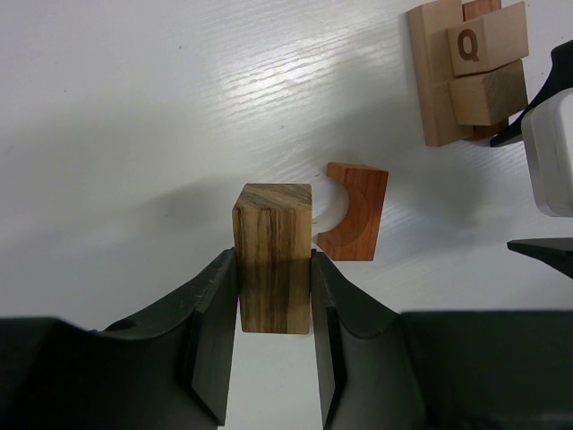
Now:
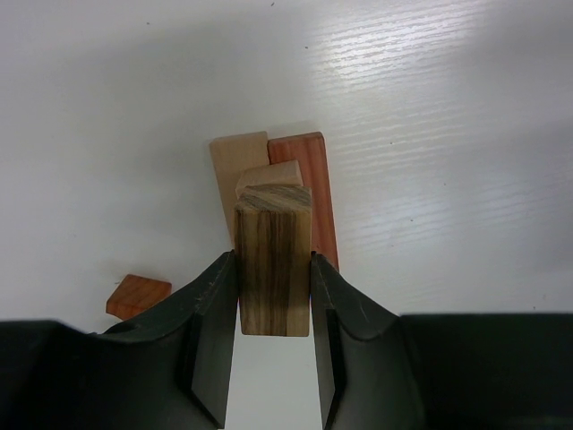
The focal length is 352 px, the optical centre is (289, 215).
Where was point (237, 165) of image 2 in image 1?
[441, 23]
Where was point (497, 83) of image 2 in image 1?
out of view
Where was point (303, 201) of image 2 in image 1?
moved
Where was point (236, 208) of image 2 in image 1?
moved
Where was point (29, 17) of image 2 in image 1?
out of view
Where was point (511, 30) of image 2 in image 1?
out of view
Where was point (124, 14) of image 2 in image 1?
out of view
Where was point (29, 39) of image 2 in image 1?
out of view
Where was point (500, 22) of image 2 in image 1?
out of view
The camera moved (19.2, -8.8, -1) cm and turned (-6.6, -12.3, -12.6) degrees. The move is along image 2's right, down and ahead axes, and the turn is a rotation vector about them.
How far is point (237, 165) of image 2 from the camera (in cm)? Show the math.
Same point in image 1: (441, 23)
Lens distortion: small
Without the rotation = (441, 23) rotated by (6.6, 12.3, 12.6) degrees = (613, -11)
Shift in x = 613 - 237 = 376 px
Pixels from centre = 613 - 289 = 324 px
Depth = (focal length * move right - pixels from centre * move ahead) / shift = (352 * 19.2 - 324 * (-1)) / 376 = (6758.4 - (-324)) / 376 = 7082.4 / 376 = 18.8 cm
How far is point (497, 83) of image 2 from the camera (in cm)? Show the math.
Same point in image 1: out of view, so can't triangulate
Depth by eye ≈ 18.2 cm
